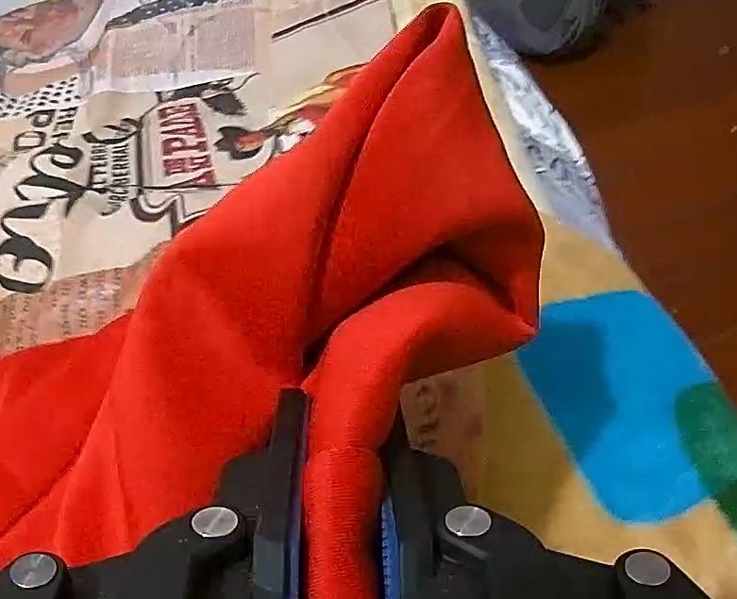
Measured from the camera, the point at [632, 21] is 1.230 m away.
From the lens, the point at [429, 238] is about 0.122 m away.
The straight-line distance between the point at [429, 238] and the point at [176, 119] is 0.416 m.
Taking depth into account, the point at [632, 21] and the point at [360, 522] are 1.510 m apart.
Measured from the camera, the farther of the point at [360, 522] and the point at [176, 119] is the point at [176, 119].
